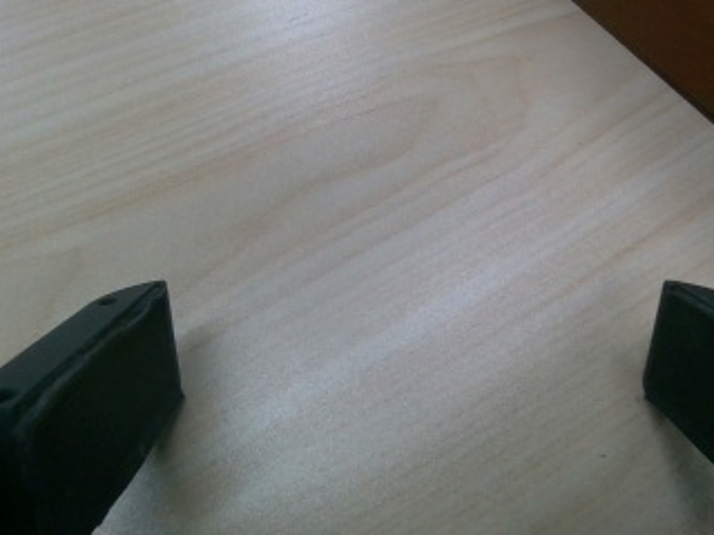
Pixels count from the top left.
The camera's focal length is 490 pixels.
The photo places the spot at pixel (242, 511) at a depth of 8.8 cm.
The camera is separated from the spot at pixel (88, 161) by 12.4 cm.
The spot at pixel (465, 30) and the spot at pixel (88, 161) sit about 11.3 cm from each other.
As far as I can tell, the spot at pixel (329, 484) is 9.0 cm from the camera.
